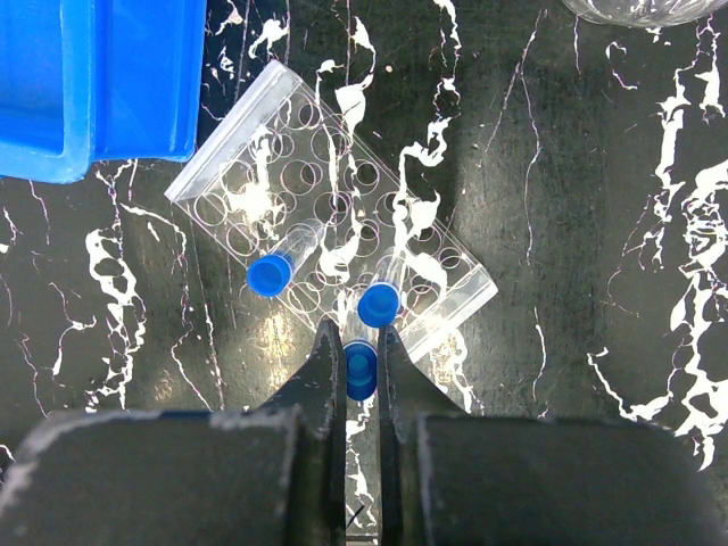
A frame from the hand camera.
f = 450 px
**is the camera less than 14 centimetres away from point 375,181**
Nope

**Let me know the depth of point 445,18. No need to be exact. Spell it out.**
Twenty centimetres

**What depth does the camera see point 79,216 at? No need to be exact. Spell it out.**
Twenty-four centimetres

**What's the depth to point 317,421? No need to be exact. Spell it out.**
Seven centimetres

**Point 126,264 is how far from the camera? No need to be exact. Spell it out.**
Twenty-four centimetres

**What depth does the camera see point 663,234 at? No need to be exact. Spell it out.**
Twenty-one centimetres

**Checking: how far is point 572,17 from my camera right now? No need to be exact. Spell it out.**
Nineteen centimetres

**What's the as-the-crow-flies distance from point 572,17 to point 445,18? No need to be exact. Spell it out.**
Five centimetres

